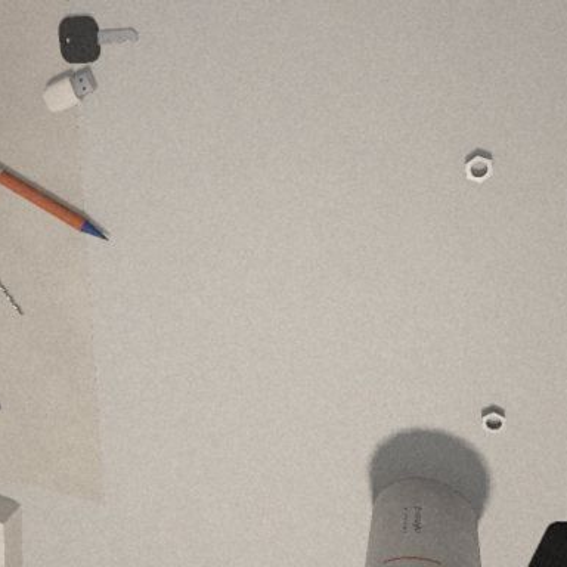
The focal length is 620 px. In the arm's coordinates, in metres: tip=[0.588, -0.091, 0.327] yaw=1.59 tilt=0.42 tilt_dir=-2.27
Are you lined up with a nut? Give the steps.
Nut: pixel (482, 176)
Where the gripper would land: (372, 207)
Gap right in the picture ≈ 0.056 m
Gap up in the picture ≈ 0.022 m
Picture right, in the arm's axes = (cos(yaw), sin(yaw)) = (cos(1.59), sin(1.59)) = (-0.019, 1.000)
Picture up, in the arm's axes = (-sin(yaw), cos(yaw)) = (-1.000, -0.019)
Move = gap right × picture right + gap up × picture up = 0.056 × (-0.019, 1.000) + 0.022 × (-1.000, -0.019) = (-0.023, 0.056) m
Goal = tip + move = (0.588, -0.091) + (-0.023, 0.056) = (0.565, -0.035) m
Distance to move = √((-0.023)² + 0.056²) = 0.061 m
Lined up (within 0.02 m)? 0.061 ≥ 0.02, so no
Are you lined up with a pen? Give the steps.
Pen: pixel (43, 201)
Where the gripper would land: (372, 207)
Gap right in the picture ≈ -0.217 m
Gap up in the picture ≈ -0.005 m
Picture right, in the arm's axes = (cos(yaw), sin(yaw)) = (cos(1.59), sin(1.59)) = (-0.019, 1.000)
Picture up, in the arm's axes = (-sin(yaw), cos(yaw)) = (-1.000, -0.019)
Move = gap right × picture right + gap up × picture up = -0.217 × (-0.019, 1.000) + (-0.005) × (-1.000, -0.019) = (0.009, -0.217) m
Goal = tip + move = (0.588, -0.091) + (0.009, -0.217) = (0.597, -0.308) m
Distance to move = √(0.009² + (-0.217)²) = 0.217 m
Lined up (within 0.02 m)? 0.217 ≥ 0.02, so no
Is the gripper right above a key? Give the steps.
Key: pixel (87, 39)
Where the gripper would land: (372, 207)
Gap right in the picture ≈ -0.177 m
Gap up in the picture ≈ 0.097 m
Picture right, in the arm's axes = (cos(yaw), sin(yaw)) = (cos(1.59), sin(1.59)) = (-0.019, 1.000)
Picture up, in the arm's axes = (-sin(yaw), cos(yaw)) = (-1.000, -0.019)
Move = gap right × picture right + gap up × picture up = -0.177 × (-0.019, 1.000) + 0.097 × (-1.000, -0.019) = (-0.094, -0.179) m
Goal = tip + move = (0.588, -0.091) + (-0.094, -0.179) = (0.494, -0.270) m
Distance to move = √((-0.094)² + (-0.179)²) = 0.202 m
Lined up (within 0.02 m)? 0.202 ≥ 0.02, so no
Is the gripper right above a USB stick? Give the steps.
USB stick: pixel (68, 92)
Where the gripper would land: (372, 207)
Gap right in the picture ≈ -0.190 m
Gap up in the picture ≈ 0.067 m
Picture right, in the arm's axes = (cos(yaw), sin(yaw)) = (cos(1.59), sin(1.59)) = (-0.019, 1.000)
Picture up, in the arm's axes = (-sin(yaw), cos(yaw)) = (-1.000, -0.019)
Move = gap right × picture right + gap up × picture up = -0.190 × (-0.019, 1.000) + 0.067 × (-1.000, -0.019) = (-0.063, -0.191) m
Goal = tip + move = (0.588, -0.091) + (-0.063, -0.191) = (0.525, -0.282) m
Distance to move = √((-0.063)² + (-0.191)²) = 0.201 m
Lined up (within 0.02 m)? 0.201 ≥ 0.02, so no
